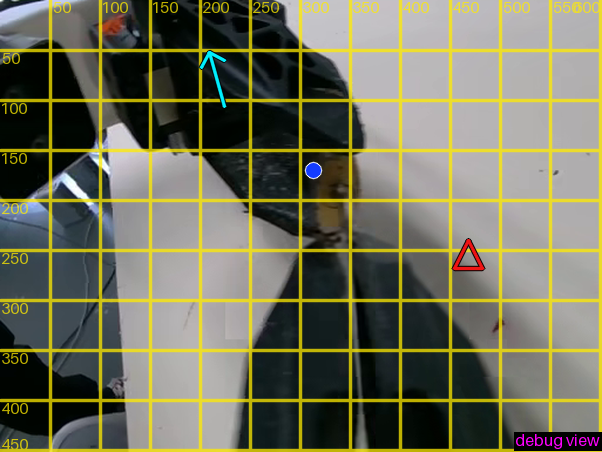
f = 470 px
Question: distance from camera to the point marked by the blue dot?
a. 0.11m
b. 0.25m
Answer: a

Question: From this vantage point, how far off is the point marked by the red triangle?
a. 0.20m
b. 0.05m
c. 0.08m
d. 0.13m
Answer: a

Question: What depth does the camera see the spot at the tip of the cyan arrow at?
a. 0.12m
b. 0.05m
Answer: a

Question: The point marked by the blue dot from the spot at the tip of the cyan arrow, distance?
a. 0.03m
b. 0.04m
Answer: b

